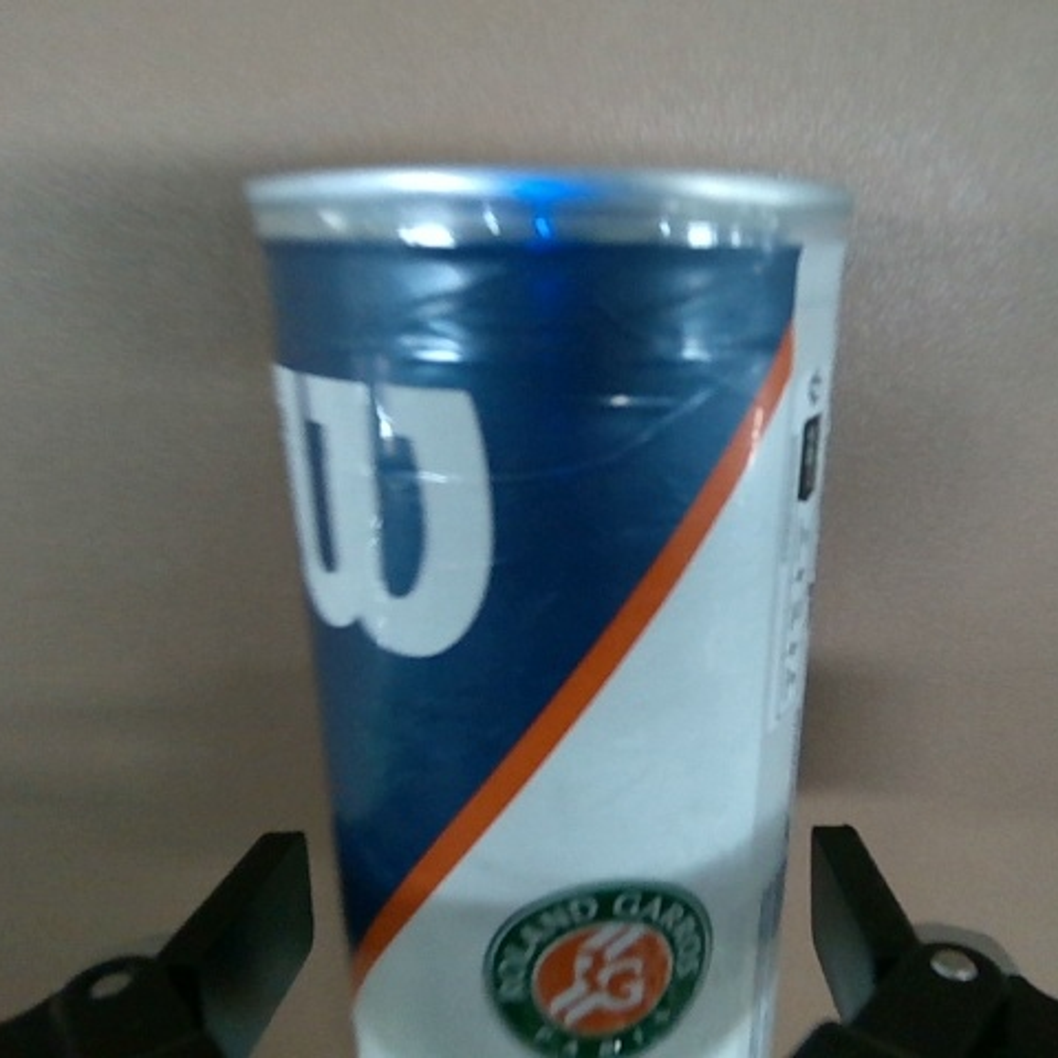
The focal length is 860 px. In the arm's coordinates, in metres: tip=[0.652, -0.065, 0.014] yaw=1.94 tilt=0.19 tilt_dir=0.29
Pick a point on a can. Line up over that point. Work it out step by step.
Can: at (569, 662)
Spot straight below the gripper: (568, 780)
Offset right in the image ~ 0.006 m
Offset up in the image ~ 0.061 m
Image right, in the arm's axes = (cos(yaw), sin(yaw)) = (cos(1.94), sin(1.94)) = (-0.361, 0.933)
Image up, in the arm's axes = (-sin(yaw), cos(yaw)) = (-0.933, -0.361)
Move = offset right * image right + offset up * image up = 0.006 * (-0.361, 0.933) + 0.061 * (-0.933, -0.361) = (-0.059, -0.016) m
New position = tip + move = (0.652, -0.065) + (-0.059, -0.016) = (0.593, -0.081) m
Distance to move = sqrt((-0.059)**2 + (-0.016)**2) = 0.061 m
Lined up already (within 0.02 m)? 0.061 >= 0.02, so no
